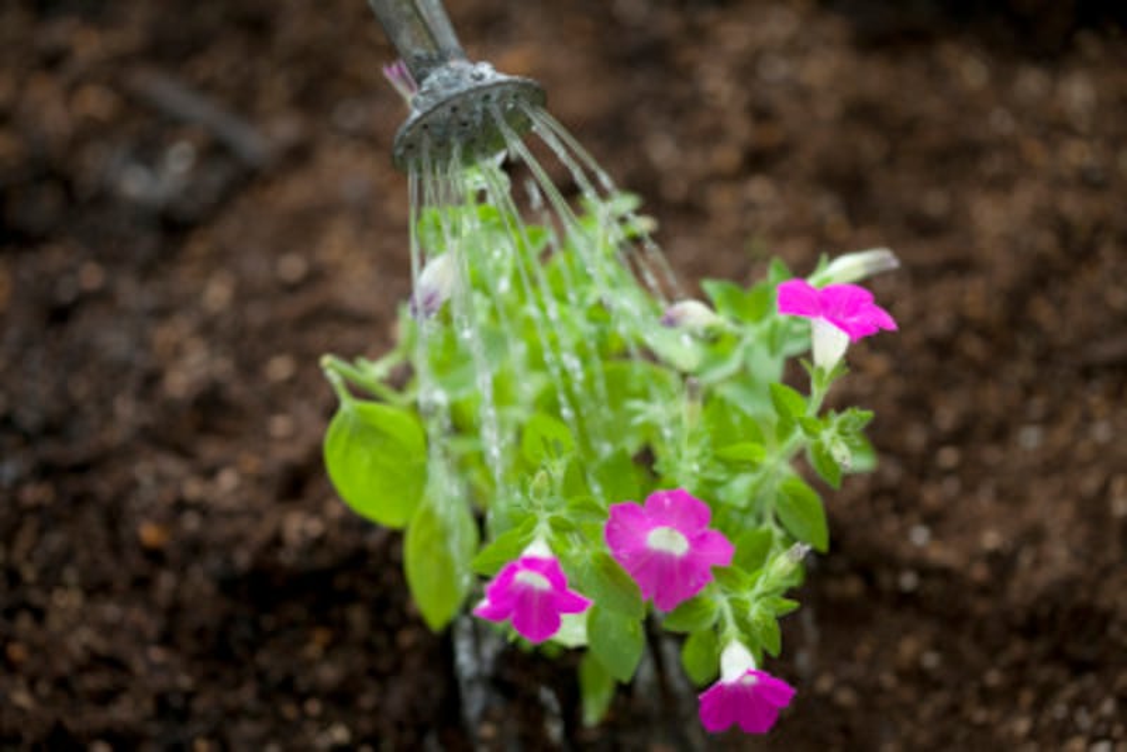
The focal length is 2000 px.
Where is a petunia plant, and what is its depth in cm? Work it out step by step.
Position in the image: (606, 441)
Opposite edges: (399, 323), (822, 551)
Span in pixels = √((822 − 399)² + (551 − 323)²) = 481 px
Real span ≈ 17.9 cm
Distance = focal length × real span ÷ span in pixels = 2000 × 17.9 ÷ 481 = 74.4 cm
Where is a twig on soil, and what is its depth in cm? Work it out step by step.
Position in the image: (203, 116)
Opposite edges: (131, 75), (272, 158)
Span in pixels = √((272 − 131)² + (158 − 75)²) = 164 px
Real span ≈ 8.8 cm
Distance = focal length × real span ÷ span in pixels = 2000 × 8.8 ÷ 164 = 107.3 cm
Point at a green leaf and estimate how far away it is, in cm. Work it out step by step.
Position in the image: (440, 559)
Opposite edges: (434, 630), (444, 499)
Span in pixels = √((444 − 434)² + (630 − 499)²) = 131 px
Real span ≈ 5.2 cm
Distance = focal length × real span ÷ span in pixels = 2000 × 5.2 ÷ 131 = 79.4 cm
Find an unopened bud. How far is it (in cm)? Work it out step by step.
Position in the image: (857, 266)
Opposite edges: (810, 279), (895, 255)
Span in pixels = √((895 − 810)² + (279 − 255)²) = 88 px
Real span ≈ 3.2 cm
Distance = focal length × real span ÷ span in pixels = 2000 × 3.2 ÷ 88 = 72.7 cm
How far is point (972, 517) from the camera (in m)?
0.888
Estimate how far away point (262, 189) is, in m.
1.043
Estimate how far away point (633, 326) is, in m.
0.777
